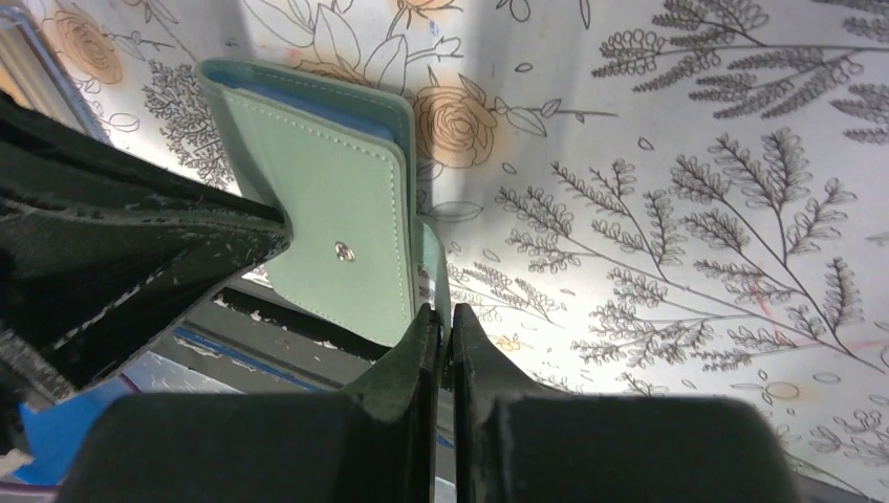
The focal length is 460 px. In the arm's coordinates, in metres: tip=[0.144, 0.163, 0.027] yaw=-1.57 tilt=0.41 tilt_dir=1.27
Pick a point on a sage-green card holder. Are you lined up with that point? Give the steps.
Sage-green card holder: at (322, 167)
Spot straight below the gripper: (473, 263)
Offset right in the picture ≈ -0.043 m
Offset up in the picture ≈ 0.041 m
Picture right, in the arm's axes = (cos(yaw), sin(yaw)) = (cos(-1.57), sin(-1.57)) = (0.001, -1.000)
Picture up, in the arm's axes = (-sin(yaw), cos(yaw)) = (1.000, 0.001)
Move = offset right × picture right + offset up × picture up = -0.043 × (0.001, -1.000) + 0.041 × (1.000, 0.001) = (0.041, 0.043) m
New position = tip + move = (0.144, 0.163) + (0.041, 0.043) = (0.185, 0.206) m
Distance to move = √(0.041² + 0.043²) = 0.059 m
Lined up (within 0.02 m)? 0.059 ≥ 0.02, so no
